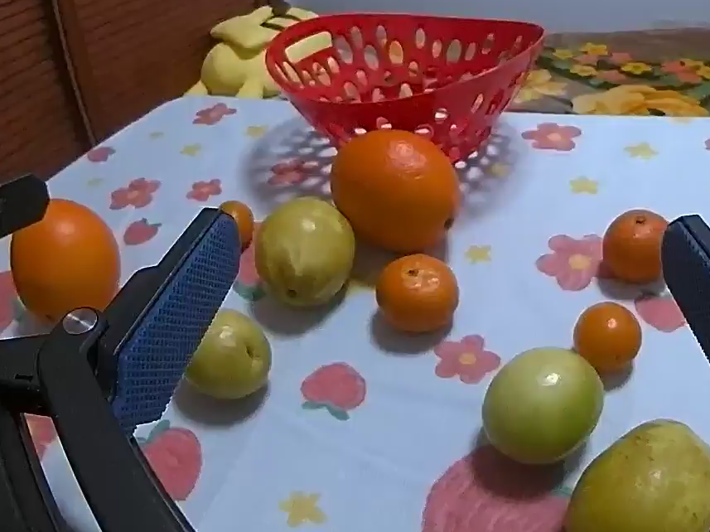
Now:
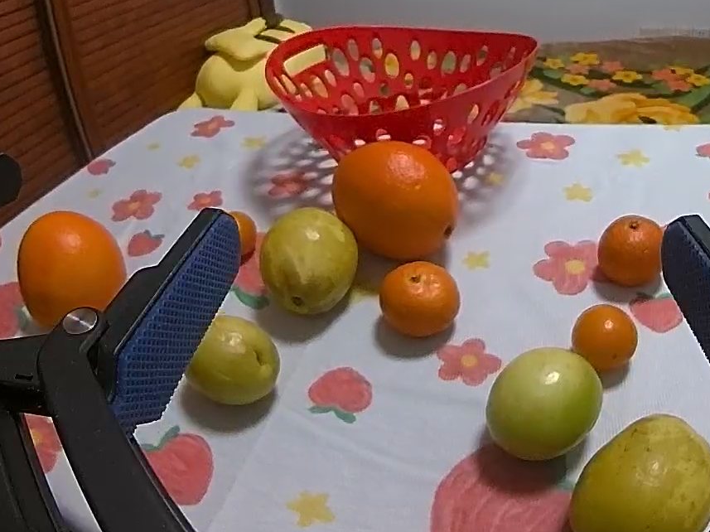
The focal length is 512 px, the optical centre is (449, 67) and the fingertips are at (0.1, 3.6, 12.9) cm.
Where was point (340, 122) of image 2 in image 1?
[342, 110]
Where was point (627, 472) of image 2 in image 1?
[628, 482]
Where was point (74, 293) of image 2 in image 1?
[69, 284]
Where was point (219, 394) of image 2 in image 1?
[211, 389]
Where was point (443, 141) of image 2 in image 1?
[446, 130]
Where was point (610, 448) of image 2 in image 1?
[611, 455]
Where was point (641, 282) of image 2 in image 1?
[647, 279]
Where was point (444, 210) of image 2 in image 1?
[445, 201]
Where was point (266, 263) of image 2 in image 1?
[261, 254]
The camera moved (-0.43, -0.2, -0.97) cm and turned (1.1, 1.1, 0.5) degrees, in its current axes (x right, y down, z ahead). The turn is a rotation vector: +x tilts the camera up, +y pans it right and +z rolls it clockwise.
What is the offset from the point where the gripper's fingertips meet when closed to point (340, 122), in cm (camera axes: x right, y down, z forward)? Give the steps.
Same point in image 1: (342, 110)
Lens distortion: small
With the camera's turn undone = (342, 110) rotated by (-1.1, -1.1, -0.5) degrees = (332, 121)
Disparity in x = 332 - 340 = -8 px, too small to triangulate
Estimated depth: about 36.1 cm
Right of the camera: about -7.9 cm
Down from the camera: about 4.0 cm
Offset = (right, down, depth) - fingertips = (-7.9, 4.0, 36.1) - (0.1, 3.6, 12.9) = (-8.0, 0.4, 23.2) cm
Between the fingers? no
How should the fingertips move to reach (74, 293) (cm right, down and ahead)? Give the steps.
Same point in image 1: (69, 284)
Lens distortion: too large to triangulate
Estimated depth: about 22.3 cm
Right of the camera: about -22.6 cm
Down from the camera: about 13.6 cm
Offset = (right, down, depth) - fingertips = (-22.6, 13.6, 22.3) - (0.1, 3.6, 12.9) = (-22.7, 10.0, 9.4) cm
Between the fingers? no
